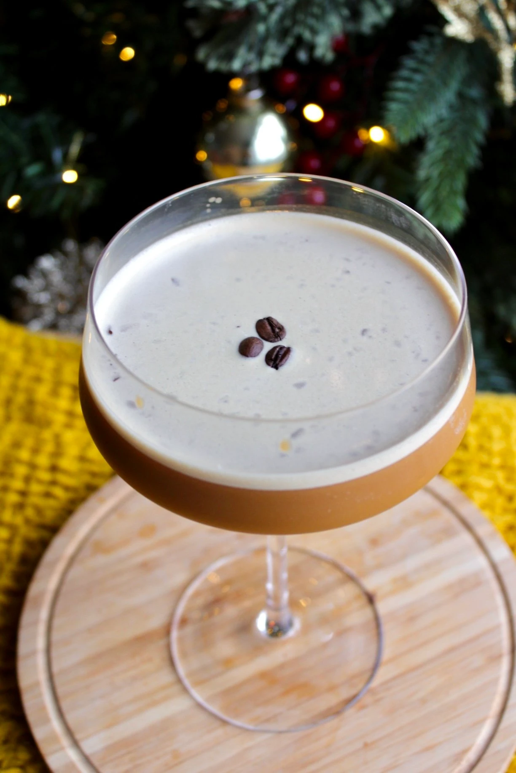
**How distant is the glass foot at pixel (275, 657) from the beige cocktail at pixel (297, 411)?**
12.2 cm.

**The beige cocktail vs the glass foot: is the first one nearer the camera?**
Yep.

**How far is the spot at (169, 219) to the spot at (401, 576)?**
15.7 cm.

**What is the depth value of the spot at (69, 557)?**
48.5 cm.

